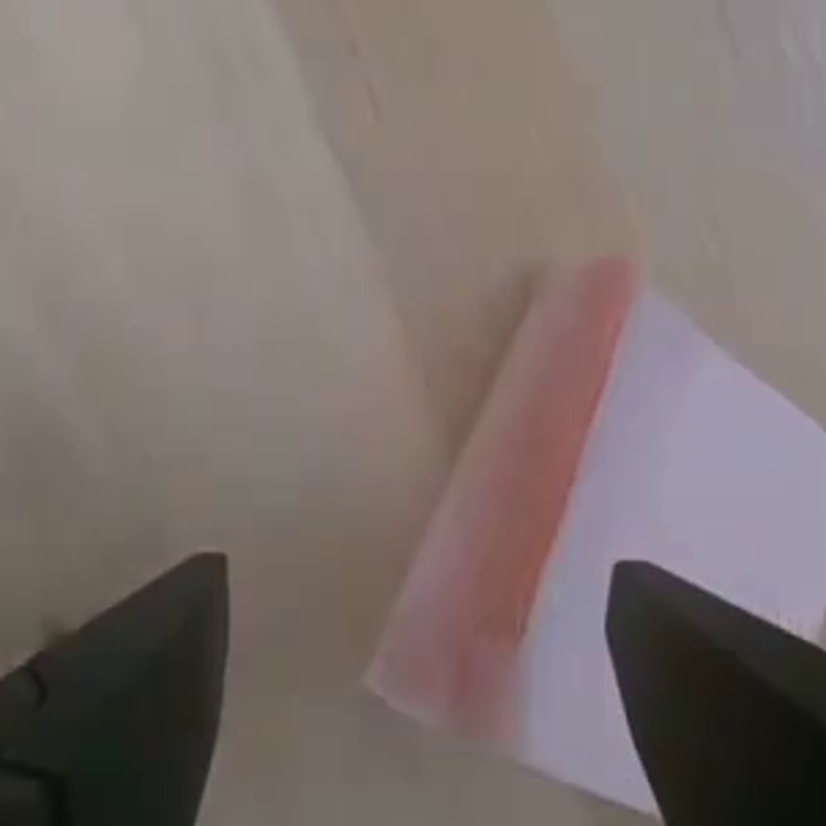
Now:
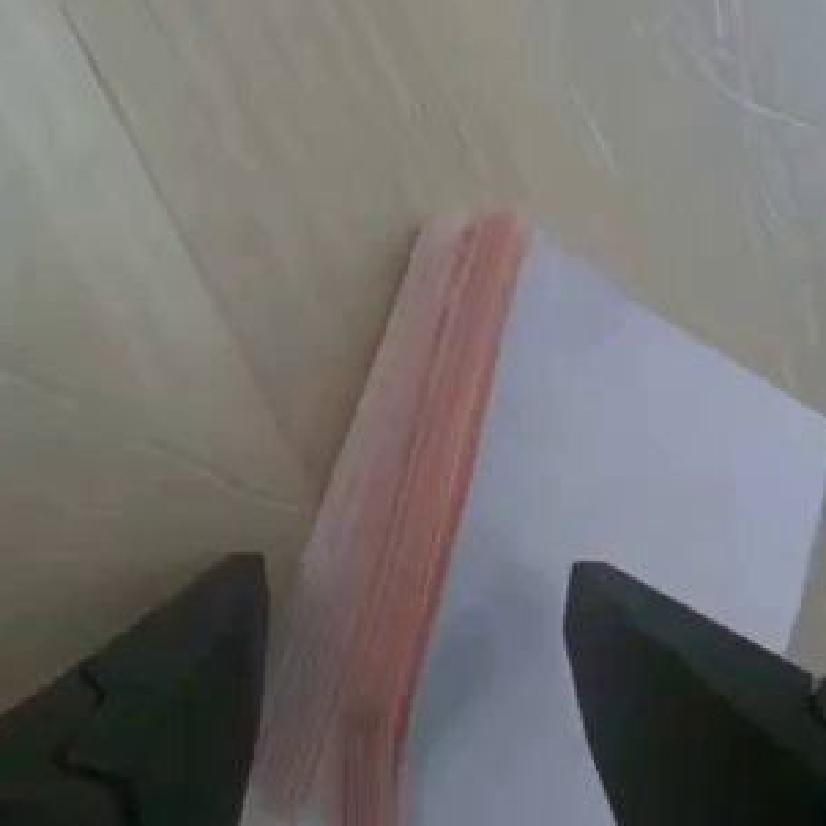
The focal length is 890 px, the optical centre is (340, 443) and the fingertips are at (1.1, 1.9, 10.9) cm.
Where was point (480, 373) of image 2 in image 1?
[590, 377]
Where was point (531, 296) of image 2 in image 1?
[635, 324]
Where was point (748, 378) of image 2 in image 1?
[800, 416]
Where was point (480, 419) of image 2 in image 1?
[590, 418]
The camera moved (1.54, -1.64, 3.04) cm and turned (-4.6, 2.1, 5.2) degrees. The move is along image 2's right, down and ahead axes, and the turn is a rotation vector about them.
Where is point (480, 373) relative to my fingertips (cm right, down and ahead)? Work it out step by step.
Match in image 1: (590, 377)
Lens distortion: small
Corrected for the turn = (590, 377) rotated by (4.6, -2.1, -5.2) degrees = (547, 285)
Disparity in y = 285 - 373 = -88 px
Pixels from centre = 285 - 443 = -158 px
Depth = (focal length * move down - pixels from centre * move ahead) / disparity = (890 * (-1.64) - (-158) * 3.04) / (-88) = (-1459.6 - (-480.32)) / (-88) = -979.28 / (-88) = 11.1 cm
Right of the camera = (x - centre x) * depth / focal length = (480 - 340) * 11.1 / 890 = 1.7 cm
Down from the camera = (y - centre y) * depth / focal length = (373 - 443) * 11.1 / 890 = -0.9 cm
From the fingertips = (right, down, depth) - fingertips = (1.7, -0.9, 11.1) - (1.1, 1.9, 10.9) = (0.6, -2.8, 0.2) cm
Between the fingers? no
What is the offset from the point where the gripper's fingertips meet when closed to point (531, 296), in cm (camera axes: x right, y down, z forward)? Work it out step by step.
Match in image 1: (635, 324)
Lens distortion: small
Corrected for the turn = (635, 324) rotated by (4.6, -2.1, -5.2) degrees = (588, 227)
Disparity in y = 227 - 296 = -69 px
Pixels from centre = 227 - 443 = -216 px
Depth = (focal length * move down - pixels from centre * move ahead) / disparity = (890 * (-1.64) - (-216) * 3.04) / (-69) = (-1459.6 - (-656.64)) / (-69) = -802.96 / (-69) = 11.6 cm
Right of the camera = (x - centre x) * depth / focal length = (531 - 340) * 11.6 / 890 = 2.5 cm
Down from the camera = (y - centre y) * depth / focal length = (296 - 443) * 11.6 / 890 = -1.9 cm
From the fingertips = (right, down, depth) - fingertips = (2.5, -1.9, 11.6) - (1.1, 1.9, 10.9) = (1.4, -3.8, 0.7) cm
Between the fingers? no
